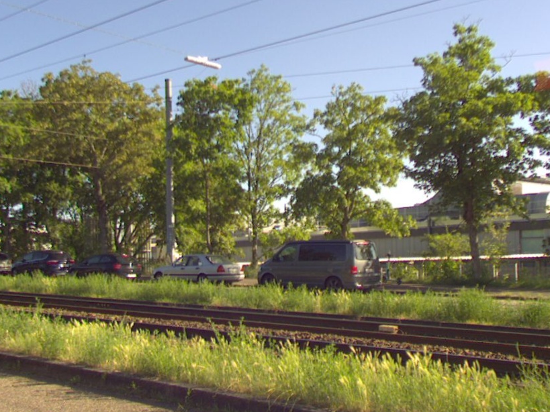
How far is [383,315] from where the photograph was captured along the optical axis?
1406 cm

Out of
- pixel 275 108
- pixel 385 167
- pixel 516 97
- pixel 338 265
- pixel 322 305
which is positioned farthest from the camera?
pixel 275 108

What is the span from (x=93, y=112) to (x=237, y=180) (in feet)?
32.6

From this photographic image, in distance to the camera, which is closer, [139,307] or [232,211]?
[139,307]

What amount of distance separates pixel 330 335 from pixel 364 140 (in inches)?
949

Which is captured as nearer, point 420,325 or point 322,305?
point 420,325

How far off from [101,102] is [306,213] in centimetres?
1478

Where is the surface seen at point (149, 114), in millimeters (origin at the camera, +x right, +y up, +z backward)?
(-8340, 5904, -44334)

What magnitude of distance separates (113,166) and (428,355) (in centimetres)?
4192

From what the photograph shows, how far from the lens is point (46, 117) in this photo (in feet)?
142

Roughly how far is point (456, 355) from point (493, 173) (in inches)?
704

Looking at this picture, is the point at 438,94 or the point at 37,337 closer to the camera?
the point at 37,337

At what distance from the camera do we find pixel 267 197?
39812mm

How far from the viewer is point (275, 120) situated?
41.8 m

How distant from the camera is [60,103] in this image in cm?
4280

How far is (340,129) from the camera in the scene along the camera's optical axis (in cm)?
3856

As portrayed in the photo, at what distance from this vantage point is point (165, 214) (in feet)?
136

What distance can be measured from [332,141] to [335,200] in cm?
402

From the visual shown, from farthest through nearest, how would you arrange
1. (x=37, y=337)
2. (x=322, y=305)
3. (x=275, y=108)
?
(x=275, y=108) > (x=322, y=305) > (x=37, y=337)

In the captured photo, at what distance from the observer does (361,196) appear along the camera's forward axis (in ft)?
118

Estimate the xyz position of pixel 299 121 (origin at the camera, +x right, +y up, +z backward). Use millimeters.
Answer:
(1443, 4850, -40335)

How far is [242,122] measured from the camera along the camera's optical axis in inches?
1492

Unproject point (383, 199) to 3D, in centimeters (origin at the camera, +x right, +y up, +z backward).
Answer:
(555, 29, -3507)
